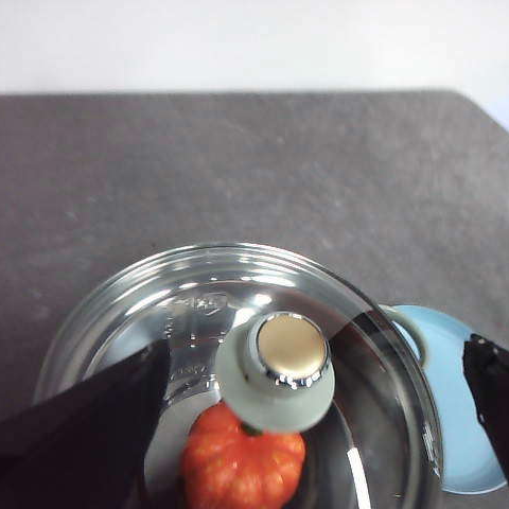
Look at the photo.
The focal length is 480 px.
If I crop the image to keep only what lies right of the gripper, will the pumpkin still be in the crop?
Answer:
no
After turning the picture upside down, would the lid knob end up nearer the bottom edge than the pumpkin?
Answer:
yes
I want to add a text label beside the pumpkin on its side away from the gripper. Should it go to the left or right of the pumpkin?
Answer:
left
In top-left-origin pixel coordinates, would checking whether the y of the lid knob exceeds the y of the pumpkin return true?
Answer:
no
